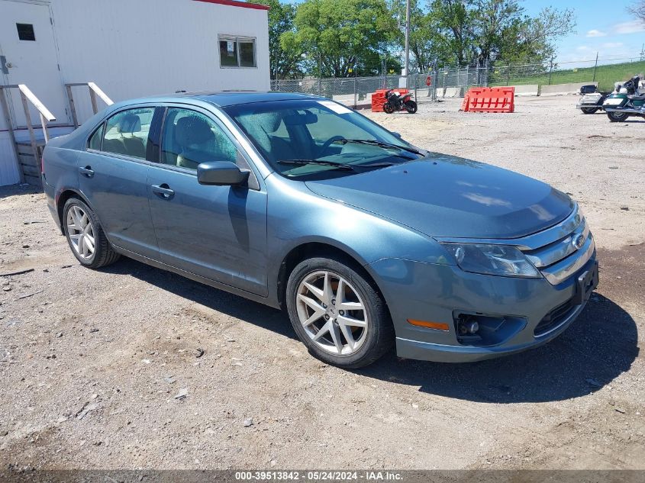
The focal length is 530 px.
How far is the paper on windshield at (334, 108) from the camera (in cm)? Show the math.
Opposite edges: (318, 100), (351, 113)
Actual span ≈ 30.9 cm
Span in the image = √((351 - 318)² + (113 - 100)²) = 35 px
Distance from the camera = focal length · actual span / span in the image = 530 · 30.9 / 35 = 467.9 cm
